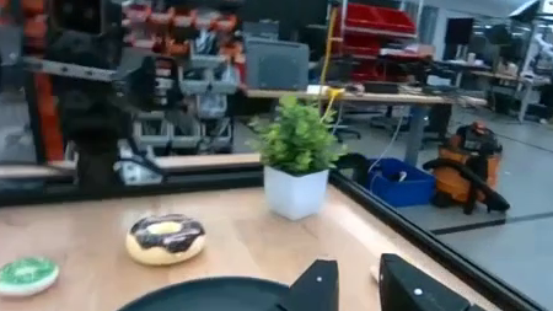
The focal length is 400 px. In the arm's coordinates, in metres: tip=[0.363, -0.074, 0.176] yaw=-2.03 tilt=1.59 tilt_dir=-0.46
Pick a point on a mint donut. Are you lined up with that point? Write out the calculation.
Mint donut: pixel (25, 278)
Going straight down, the gripper lands: below the image
Offset right in the image ≈ -0.265 m
Offset up in the image ≈ 0.210 m
Image right, in the arm's axes = (cos(yaw), sin(yaw)) = (cos(-2.03), sin(-2.03)) = (-0.443, -0.896)
Image up, in the arm's axes = (-sin(yaw), cos(yaw)) = (0.896, -0.443)
Move = offset right * image right + offset up * image up = -0.265 * (-0.443, -0.896) + 0.210 * (0.896, -0.443) = (0.306, 0.144) m
New position = tip + move = (0.363, -0.074) + (0.306, 0.144) = (0.669, 0.070) m
Distance to move = sqrt(0.306^2 + 0.144^2) = 0.338 m
Lined up (within 0.02 m)? 0.338 >= 0.02, so no
